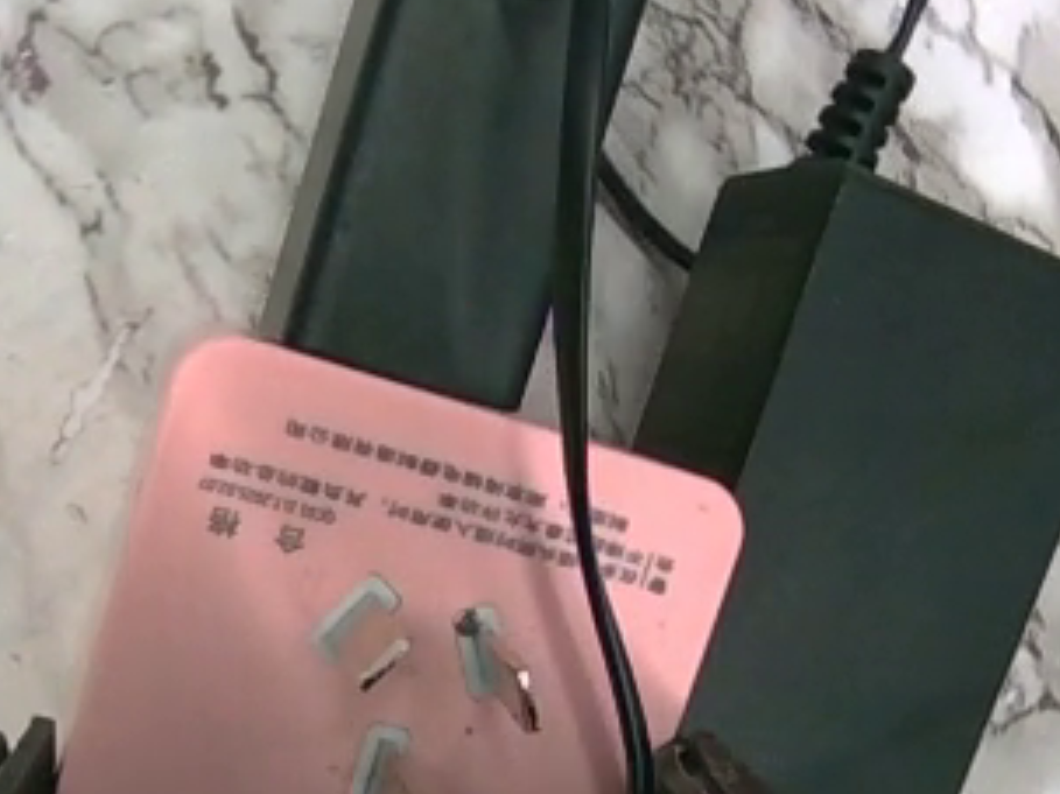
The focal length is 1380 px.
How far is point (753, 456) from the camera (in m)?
0.15
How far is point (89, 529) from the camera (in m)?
0.18
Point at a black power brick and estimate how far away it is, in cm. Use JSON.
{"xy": [414, 264], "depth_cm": 13.4}
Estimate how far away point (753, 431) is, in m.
0.15
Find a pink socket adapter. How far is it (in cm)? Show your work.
Location: (344, 746)
Endpoints: (103, 615), (619, 730)
Span in pixels = √((619 − 103)² + (730 − 615)²) = 529 px
Physical span ≈ 5.3 cm
Distance = focal length × physical span / span in pixels = 1380 × 5.3 / 529 = 13.8 cm
